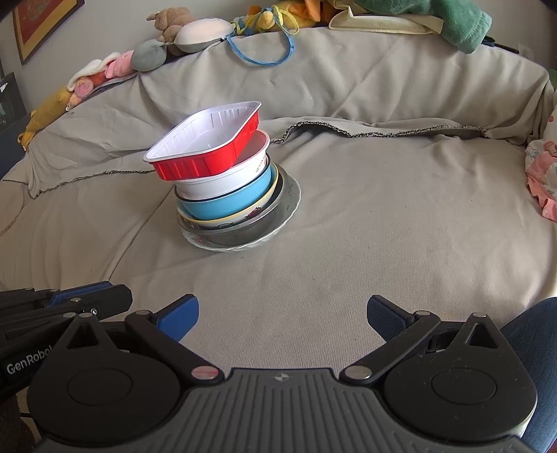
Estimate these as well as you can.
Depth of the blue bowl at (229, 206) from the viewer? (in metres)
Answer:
I'd say 0.309m.
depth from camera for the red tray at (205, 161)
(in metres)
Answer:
The camera is 0.252m from the red tray at (205, 161).
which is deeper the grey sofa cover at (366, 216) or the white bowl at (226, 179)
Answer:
I think the grey sofa cover.
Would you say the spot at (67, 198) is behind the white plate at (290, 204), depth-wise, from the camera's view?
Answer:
Yes.
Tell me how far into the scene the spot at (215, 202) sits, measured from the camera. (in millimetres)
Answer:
The depth is 305mm.
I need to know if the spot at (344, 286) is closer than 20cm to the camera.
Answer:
No.
